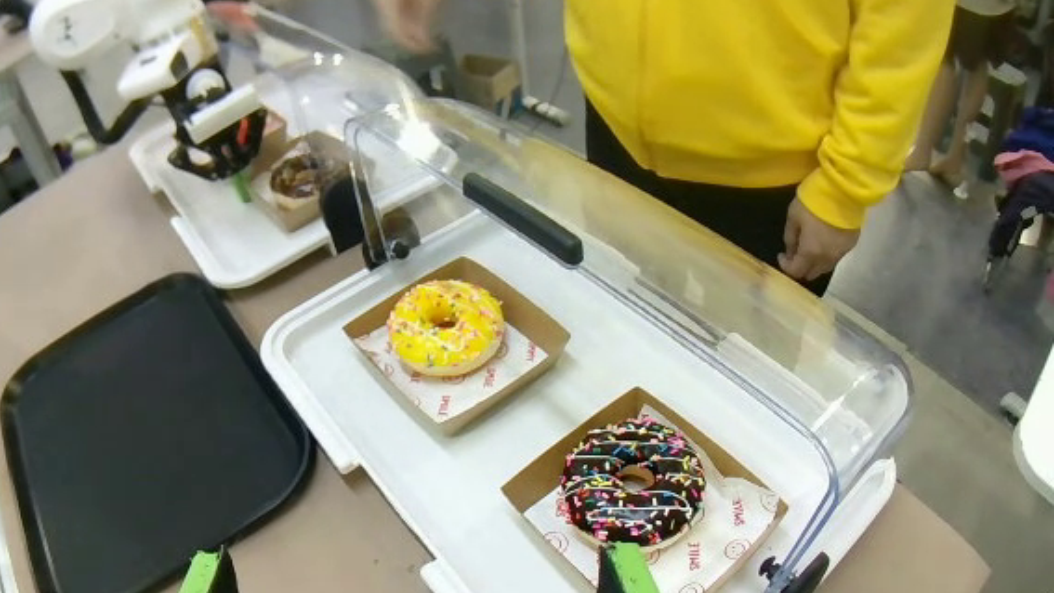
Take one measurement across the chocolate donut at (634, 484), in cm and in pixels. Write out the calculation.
Physical size ≈ 9.2 cm
Edges: (564, 469), (703, 491)
Apparent size = √((703 - 564)² + (491 - 469)²) = 141 px
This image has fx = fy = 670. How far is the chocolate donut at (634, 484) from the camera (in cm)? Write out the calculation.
Depth = focal length · physical size / apparent size = 670 · 9.2 / 141 = 43.7 cm
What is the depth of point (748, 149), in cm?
58.1
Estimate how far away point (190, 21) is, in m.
0.605
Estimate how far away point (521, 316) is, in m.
0.545
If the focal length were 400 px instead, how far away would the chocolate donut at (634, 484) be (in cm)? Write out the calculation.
Depth = focal length · physical size / apparent size = 400 · 9.2 / 141 = 26.1 cm
